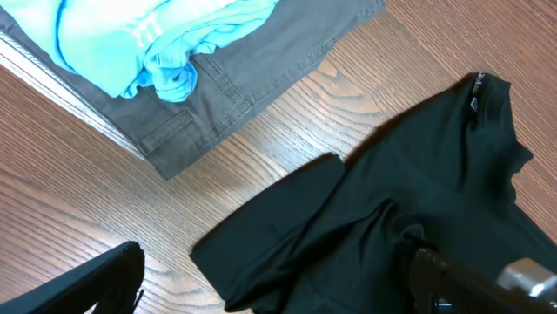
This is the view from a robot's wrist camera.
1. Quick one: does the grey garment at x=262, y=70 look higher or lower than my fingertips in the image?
Higher.
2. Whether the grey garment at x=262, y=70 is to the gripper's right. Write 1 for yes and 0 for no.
0
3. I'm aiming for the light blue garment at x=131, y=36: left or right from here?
Left.
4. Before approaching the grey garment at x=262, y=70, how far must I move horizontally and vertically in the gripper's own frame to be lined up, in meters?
0.014 metres to the left and 0.034 metres up.
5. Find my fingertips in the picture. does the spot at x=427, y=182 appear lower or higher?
Higher.
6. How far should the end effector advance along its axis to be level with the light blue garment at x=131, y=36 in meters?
~0.146 metres.
